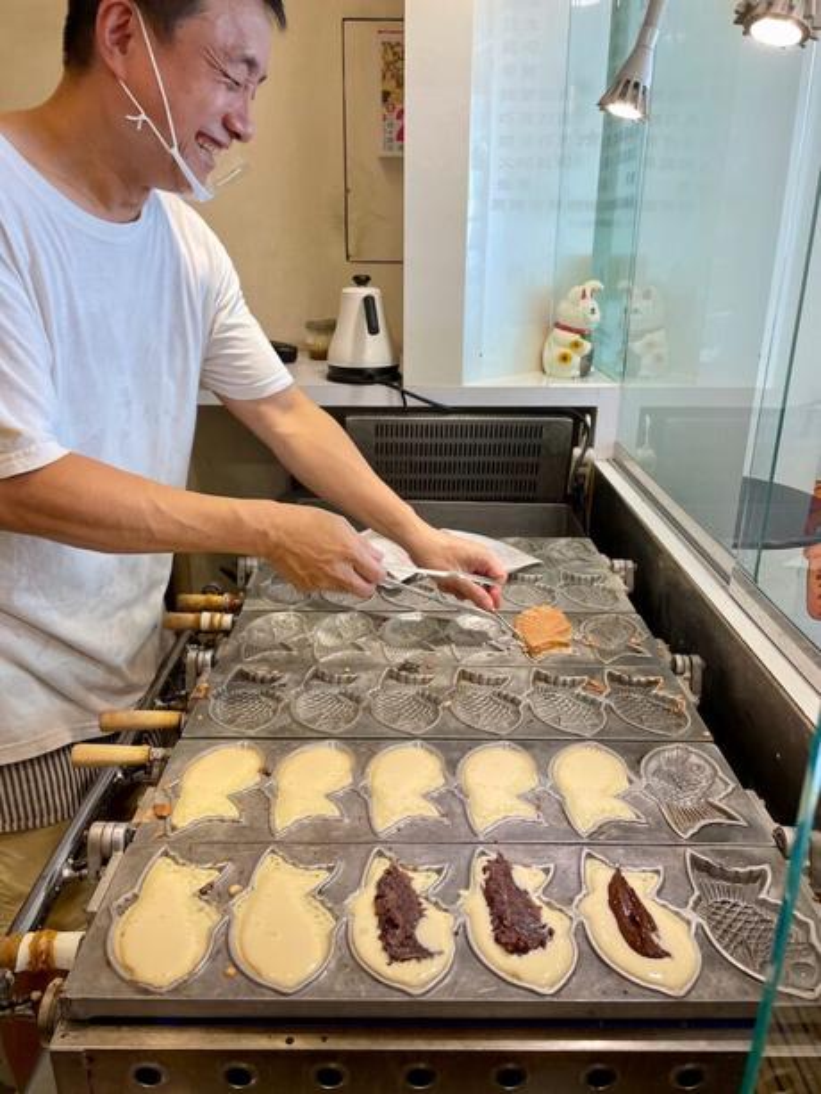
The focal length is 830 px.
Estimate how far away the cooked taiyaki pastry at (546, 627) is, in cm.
125.9
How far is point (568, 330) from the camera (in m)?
1.978
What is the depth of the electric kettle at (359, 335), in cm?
196.6
